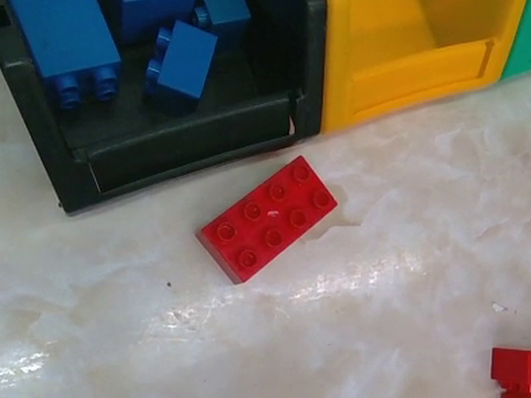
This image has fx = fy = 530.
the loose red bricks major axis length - 6.5 cm.
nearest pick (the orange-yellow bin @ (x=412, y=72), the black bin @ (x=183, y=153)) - The black bin.
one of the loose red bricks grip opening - 3.2 cm.
